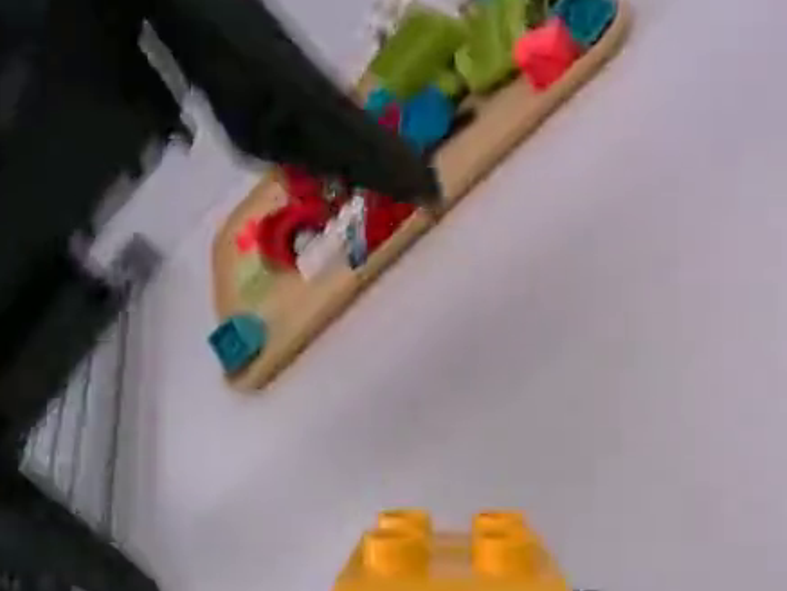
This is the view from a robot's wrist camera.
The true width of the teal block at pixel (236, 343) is 0.043 m.
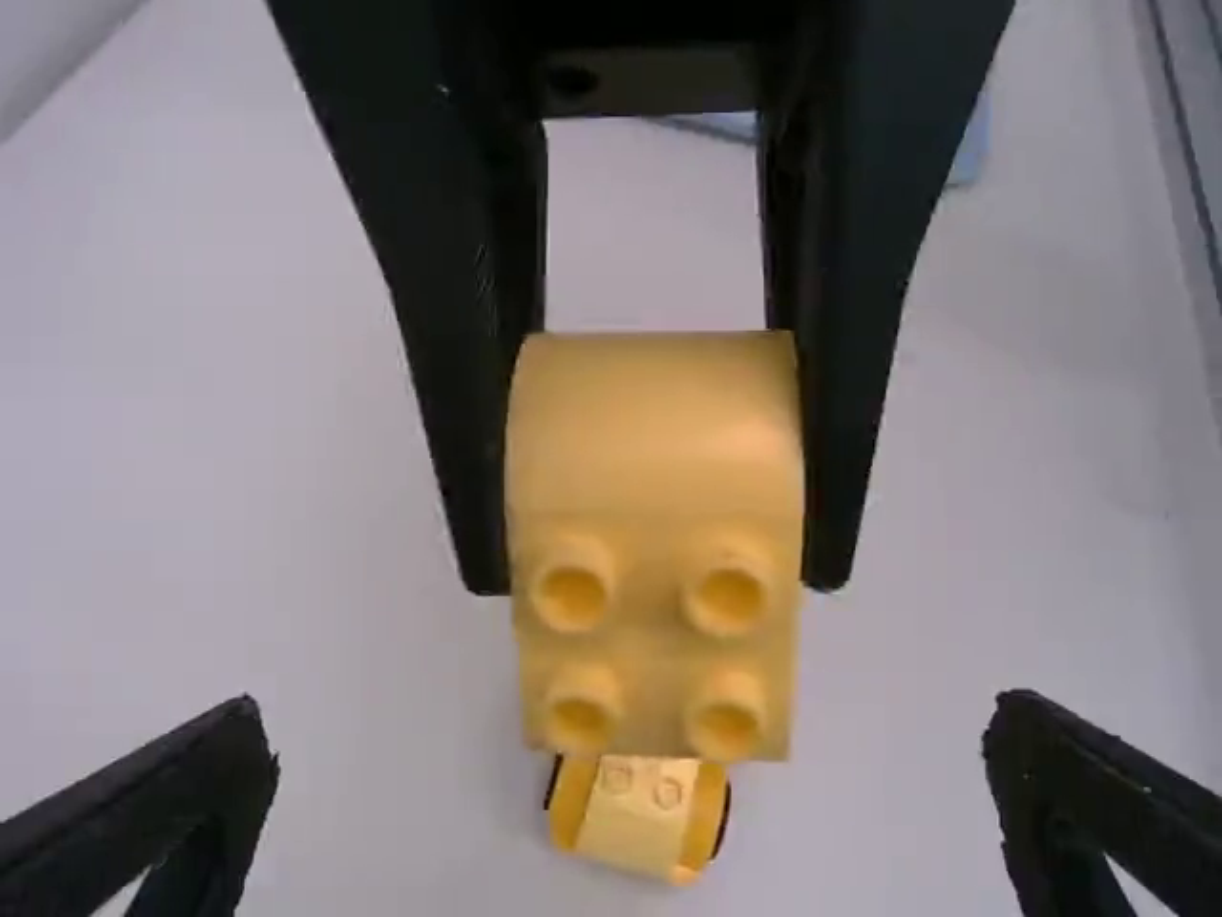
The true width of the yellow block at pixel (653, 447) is 0.030 m.
